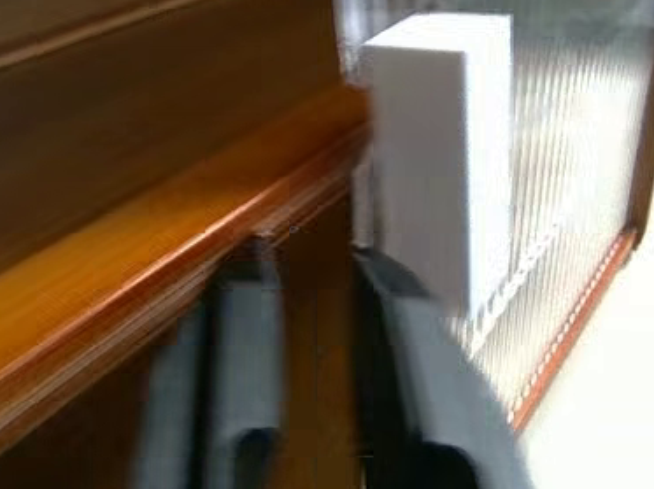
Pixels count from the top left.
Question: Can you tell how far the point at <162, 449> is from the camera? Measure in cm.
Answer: 7 centimeters

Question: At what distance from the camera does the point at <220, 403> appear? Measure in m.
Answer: 0.07 meters

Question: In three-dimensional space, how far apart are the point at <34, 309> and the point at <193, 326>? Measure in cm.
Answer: 4 centimeters

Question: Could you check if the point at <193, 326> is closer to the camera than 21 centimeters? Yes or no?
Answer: yes

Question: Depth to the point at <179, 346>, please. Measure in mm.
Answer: 84 millimeters

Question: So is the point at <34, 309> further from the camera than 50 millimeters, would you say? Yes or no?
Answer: yes

